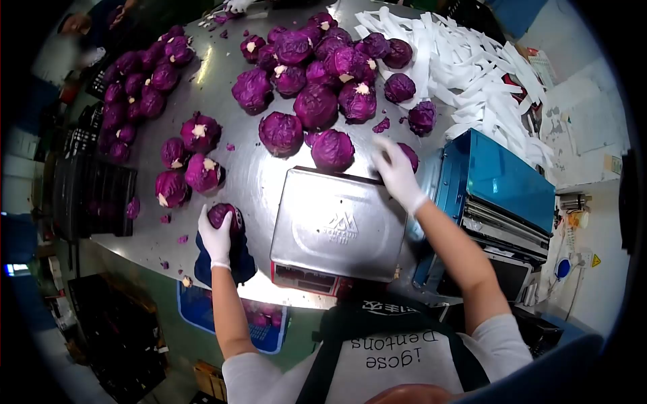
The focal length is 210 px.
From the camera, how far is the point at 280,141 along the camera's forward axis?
49.3cm

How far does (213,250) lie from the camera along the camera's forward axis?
442 mm

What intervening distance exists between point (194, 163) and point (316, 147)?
34.2 cm

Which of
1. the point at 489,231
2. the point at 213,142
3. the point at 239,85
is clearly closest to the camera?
the point at 489,231

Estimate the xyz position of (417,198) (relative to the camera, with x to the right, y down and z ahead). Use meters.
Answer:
(0.170, -0.008, 0.336)

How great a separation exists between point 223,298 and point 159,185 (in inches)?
15.25

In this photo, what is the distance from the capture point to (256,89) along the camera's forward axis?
0.502 meters

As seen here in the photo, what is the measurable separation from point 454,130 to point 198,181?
780 mm

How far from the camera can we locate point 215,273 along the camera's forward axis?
0.423 m

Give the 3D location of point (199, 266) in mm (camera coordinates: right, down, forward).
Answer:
(-398, 211, 571)

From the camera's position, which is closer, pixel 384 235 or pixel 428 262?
pixel 384 235

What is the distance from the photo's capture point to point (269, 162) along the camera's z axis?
0.579 metres

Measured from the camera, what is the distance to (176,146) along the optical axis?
507 millimetres

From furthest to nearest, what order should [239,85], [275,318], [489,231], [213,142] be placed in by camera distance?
[275,318], [213,142], [239,85], [489,231]

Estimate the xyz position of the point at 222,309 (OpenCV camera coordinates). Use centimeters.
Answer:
(-20.7, 22.6, 36.1)

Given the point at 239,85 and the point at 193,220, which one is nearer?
the point at 239,85

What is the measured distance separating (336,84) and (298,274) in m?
0.523

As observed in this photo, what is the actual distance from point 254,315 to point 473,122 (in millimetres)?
1300

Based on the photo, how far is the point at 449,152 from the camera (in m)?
0.537

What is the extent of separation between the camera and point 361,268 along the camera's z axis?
45.4cm

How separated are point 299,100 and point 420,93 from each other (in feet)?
1.266

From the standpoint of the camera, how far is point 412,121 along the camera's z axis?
0.542 metres

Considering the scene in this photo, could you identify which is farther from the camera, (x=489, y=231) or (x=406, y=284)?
(x=406, y=284)
